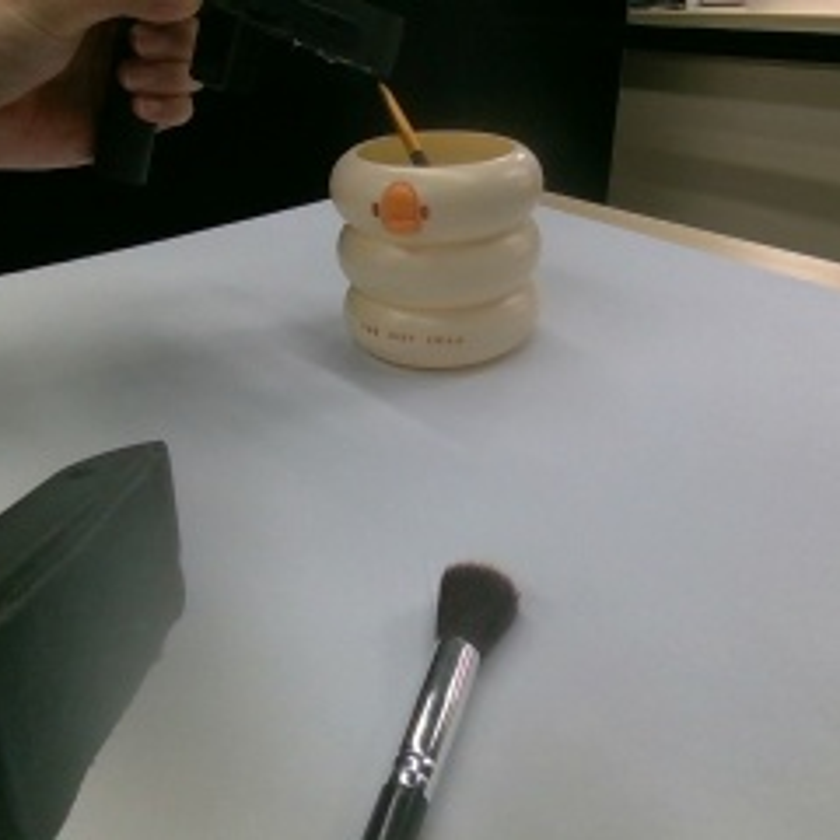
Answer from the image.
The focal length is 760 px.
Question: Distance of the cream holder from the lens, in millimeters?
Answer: 338 mm

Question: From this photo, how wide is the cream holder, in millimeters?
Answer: 97 mm

